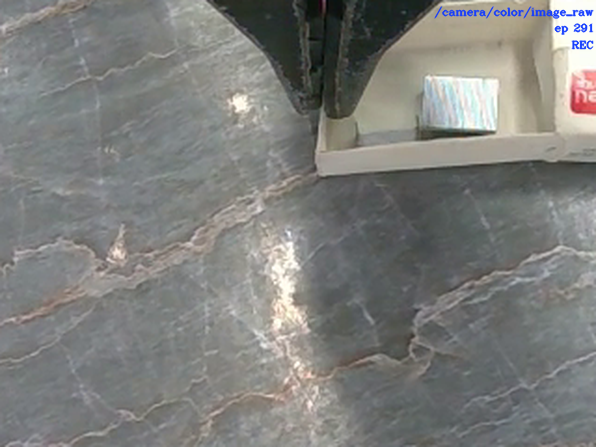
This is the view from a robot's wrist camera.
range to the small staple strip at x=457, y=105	5.8 inches
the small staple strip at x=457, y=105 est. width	0.6 inches
